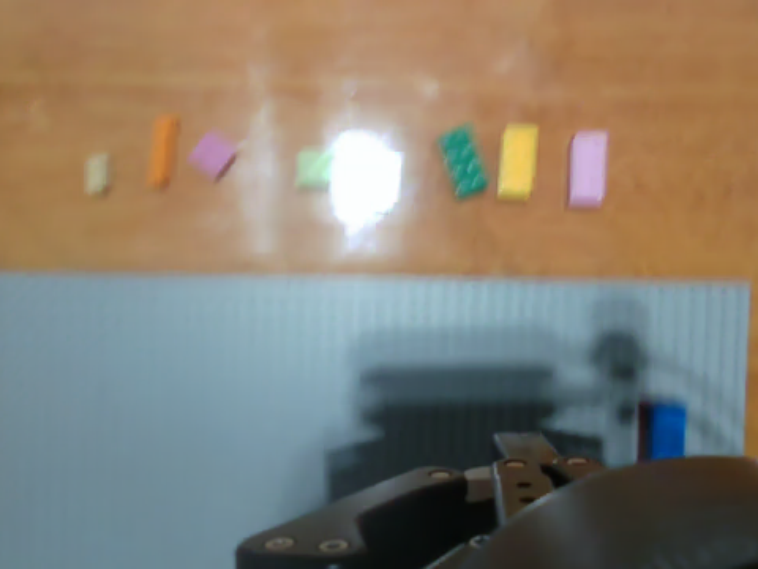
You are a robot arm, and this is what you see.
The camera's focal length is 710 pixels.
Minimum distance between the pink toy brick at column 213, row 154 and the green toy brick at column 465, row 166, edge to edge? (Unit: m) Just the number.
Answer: 0.100
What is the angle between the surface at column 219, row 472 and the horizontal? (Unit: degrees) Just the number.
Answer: 1
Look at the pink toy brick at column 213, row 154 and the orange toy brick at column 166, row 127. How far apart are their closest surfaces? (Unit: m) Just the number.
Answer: 0.011
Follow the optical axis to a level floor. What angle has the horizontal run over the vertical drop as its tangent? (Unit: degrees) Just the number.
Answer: 1
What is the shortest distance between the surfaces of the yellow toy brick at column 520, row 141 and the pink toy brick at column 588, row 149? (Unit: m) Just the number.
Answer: 0.015
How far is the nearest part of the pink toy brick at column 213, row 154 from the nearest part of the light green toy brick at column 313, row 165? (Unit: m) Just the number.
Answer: 0.030
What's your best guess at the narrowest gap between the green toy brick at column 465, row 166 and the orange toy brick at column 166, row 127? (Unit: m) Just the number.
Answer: 0.128
